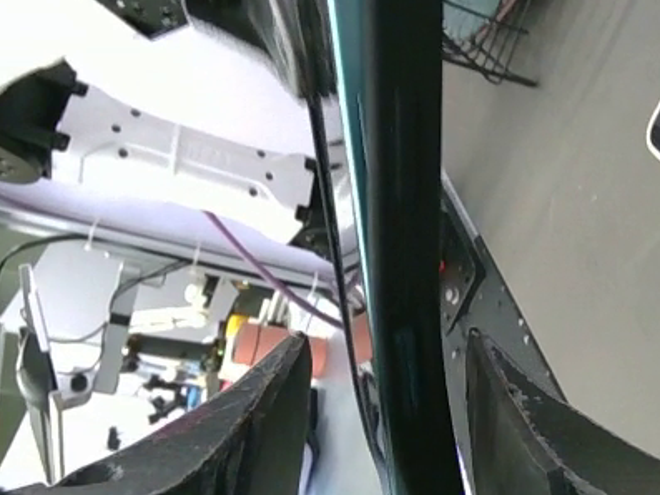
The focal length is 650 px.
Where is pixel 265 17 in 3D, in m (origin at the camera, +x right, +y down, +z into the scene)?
(-0.015, -0.053, 0.154)

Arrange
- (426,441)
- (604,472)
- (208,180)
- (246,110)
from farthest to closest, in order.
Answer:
(246,110), (208,180), (426,441), (604,472)

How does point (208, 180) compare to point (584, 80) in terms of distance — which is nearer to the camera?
point (584, 80)

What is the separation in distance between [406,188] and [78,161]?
1.493 feet

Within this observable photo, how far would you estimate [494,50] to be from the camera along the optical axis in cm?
59.4

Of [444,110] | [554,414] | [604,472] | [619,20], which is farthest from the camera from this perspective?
[444,110]

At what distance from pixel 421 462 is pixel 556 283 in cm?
33.0

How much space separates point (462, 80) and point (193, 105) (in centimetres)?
34.7

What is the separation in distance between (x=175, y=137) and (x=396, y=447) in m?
0.451

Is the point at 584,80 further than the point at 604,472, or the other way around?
the point at 584,80

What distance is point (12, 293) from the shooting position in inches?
38.18

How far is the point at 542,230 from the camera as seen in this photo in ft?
1.484

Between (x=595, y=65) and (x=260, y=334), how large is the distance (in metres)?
0.659

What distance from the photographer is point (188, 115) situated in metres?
0.851

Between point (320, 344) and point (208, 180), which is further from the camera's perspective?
point (320, 344)

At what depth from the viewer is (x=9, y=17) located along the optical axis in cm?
37.7

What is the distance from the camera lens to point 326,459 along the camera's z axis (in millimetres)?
870

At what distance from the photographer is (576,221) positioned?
1.353ft

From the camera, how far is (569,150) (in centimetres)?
44.1

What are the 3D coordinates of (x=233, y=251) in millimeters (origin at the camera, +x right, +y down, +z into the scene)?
(-133, 6, 941)

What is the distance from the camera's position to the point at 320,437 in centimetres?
92.6

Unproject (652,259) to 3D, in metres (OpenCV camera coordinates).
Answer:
(0.172, 0.007, 0.330)

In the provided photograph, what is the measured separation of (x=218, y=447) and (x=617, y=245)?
1.091ft
